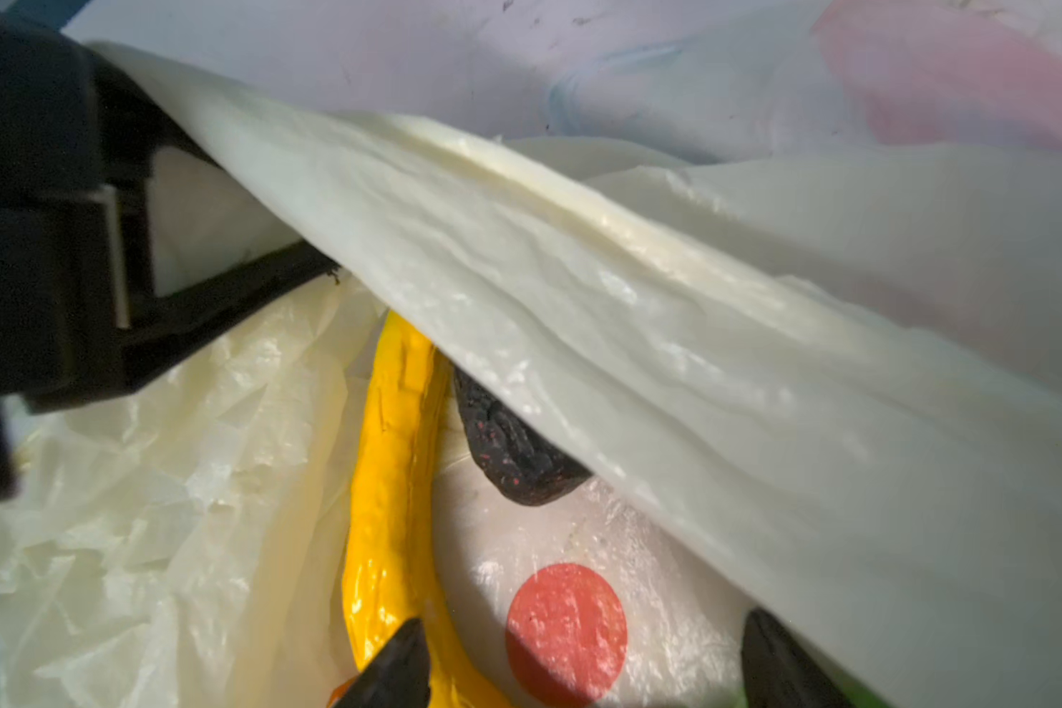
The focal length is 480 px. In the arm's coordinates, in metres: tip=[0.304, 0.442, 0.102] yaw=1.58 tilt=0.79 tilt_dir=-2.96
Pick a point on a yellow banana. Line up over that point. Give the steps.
Yellow banana: pixel (395, 494)
Going straight down, the gripper lands at: (615, 587)
Offset right in the picture ≈ -0.071 m
Offset up in the picture ≈ 0.030 m
Picture right, in the arm's axes = (cos(yaw), sin(yaw)) = (cos(1.58), sin(1.58)) = (-0.009, 1.000)
Picture up, in the arm's axes = (-sin(yaw), cos(yaw)) = (-1.000, -0.009)
Move = offset right * picture right + offset up * picture up = -0.071 * (-0.009, 1.000) + 0.030 * (-1.000, -0.009) = (-0.029, -0.071) m
New position = tip + move = (0.304, 0.442) + (-0.029, -0.071) = (0.275, 0.371) m
Length of the move = sqrt((-0.029)^2 + (-0.071)^2) = 0.077 m
Lined up before moving (within 0.02 m)? 0.077 >= 0.02, so no
